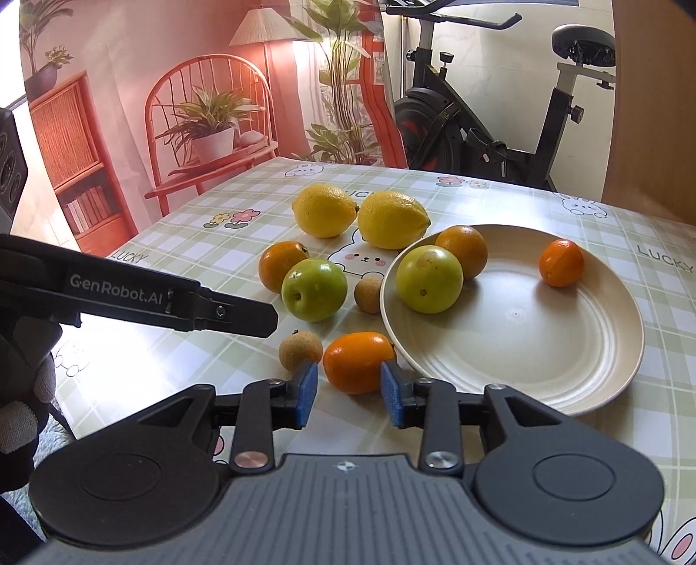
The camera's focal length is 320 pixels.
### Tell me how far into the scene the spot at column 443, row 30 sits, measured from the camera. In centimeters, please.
About 103.2 centimeters.

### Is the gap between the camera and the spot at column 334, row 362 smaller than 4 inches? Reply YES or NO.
NO

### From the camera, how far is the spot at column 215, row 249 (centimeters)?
Maybe 34.7 centimeters.

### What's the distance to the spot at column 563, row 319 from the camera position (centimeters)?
Looks like 19.5 centimeters.

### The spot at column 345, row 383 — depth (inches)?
I'd say 6.0 inches.

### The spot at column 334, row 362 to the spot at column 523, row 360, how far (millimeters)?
Roughly 118 millimeters in a straight line.

